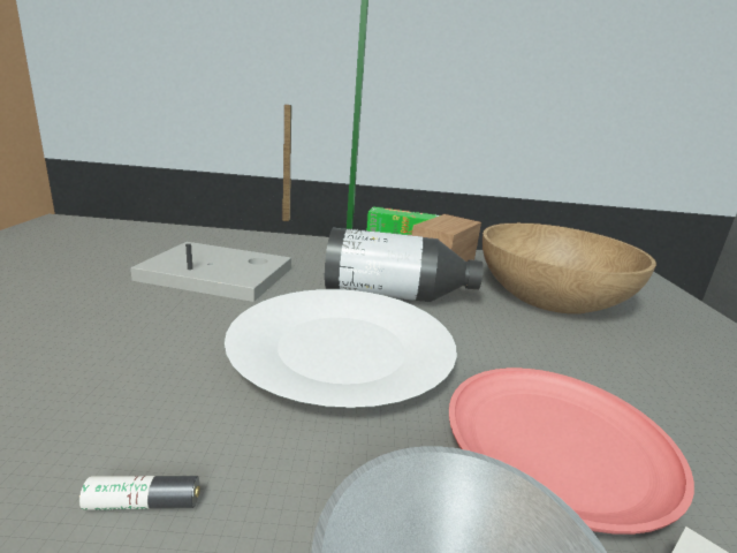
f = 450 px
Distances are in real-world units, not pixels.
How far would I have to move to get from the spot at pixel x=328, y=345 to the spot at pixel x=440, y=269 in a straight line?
5 inches
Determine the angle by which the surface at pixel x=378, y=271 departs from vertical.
8 deg
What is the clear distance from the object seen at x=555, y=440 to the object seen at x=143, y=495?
5 inches
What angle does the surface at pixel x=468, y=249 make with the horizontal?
90 deg
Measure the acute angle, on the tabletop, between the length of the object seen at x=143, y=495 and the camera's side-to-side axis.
5 deg
